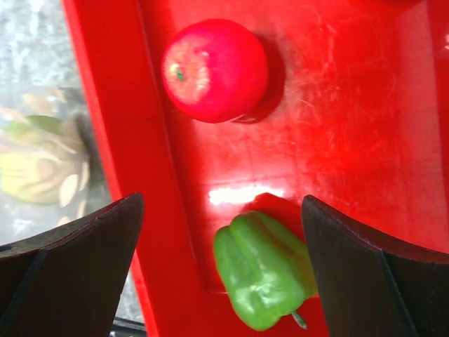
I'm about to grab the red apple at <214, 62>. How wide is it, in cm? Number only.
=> 7.8
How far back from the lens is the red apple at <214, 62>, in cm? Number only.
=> 18.1
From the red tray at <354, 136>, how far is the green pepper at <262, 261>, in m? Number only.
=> 0.123
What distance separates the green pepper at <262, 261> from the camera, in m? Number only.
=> 0.208
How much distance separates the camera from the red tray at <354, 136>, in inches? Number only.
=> 8.8
